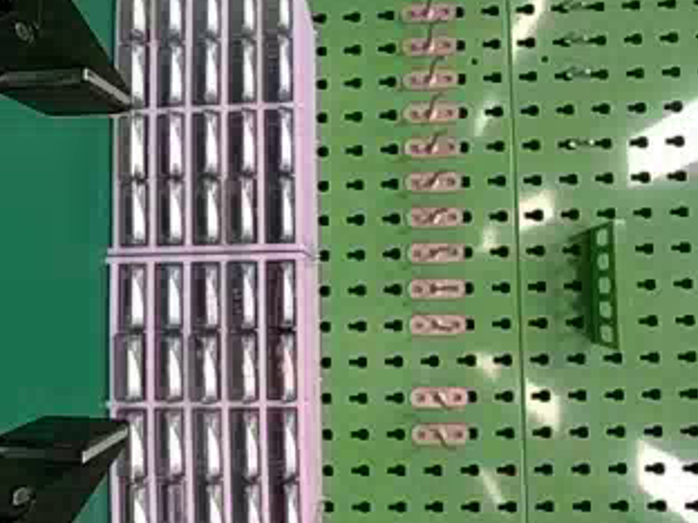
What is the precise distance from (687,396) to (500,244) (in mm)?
328

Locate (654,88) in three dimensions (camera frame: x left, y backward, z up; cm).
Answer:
(-42.8, -67.0, 24.3)

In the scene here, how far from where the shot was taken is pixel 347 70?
69.9cm

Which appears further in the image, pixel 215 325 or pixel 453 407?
pixel 453 407

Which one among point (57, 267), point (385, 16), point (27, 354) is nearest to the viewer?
point (27, 354)

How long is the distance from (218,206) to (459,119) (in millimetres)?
362

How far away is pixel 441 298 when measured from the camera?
26.38 inches

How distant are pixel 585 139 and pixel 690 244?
0.666ft

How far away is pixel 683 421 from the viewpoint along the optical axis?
2.101 ft

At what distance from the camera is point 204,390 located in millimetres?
528

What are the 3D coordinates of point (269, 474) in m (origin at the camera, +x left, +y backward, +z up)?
(0.086, -0.520, -0.232)

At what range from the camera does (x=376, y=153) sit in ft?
2.260

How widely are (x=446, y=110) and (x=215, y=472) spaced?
55.1 centimetres

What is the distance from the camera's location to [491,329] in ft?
2.178

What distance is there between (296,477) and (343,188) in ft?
1.248

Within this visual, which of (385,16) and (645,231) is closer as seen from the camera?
(645,231)

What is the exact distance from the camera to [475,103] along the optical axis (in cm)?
68.4

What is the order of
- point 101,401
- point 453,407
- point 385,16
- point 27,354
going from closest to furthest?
point 27,354 < point 101,401 < point 453,407 < point 385,16

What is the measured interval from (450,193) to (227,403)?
403 mm

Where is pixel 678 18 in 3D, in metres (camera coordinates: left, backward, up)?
(-0.465, -0.674, 0.343)

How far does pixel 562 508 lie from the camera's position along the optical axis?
2.109ft

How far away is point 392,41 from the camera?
0.697m

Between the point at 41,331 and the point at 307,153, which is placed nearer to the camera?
the point at 41,331
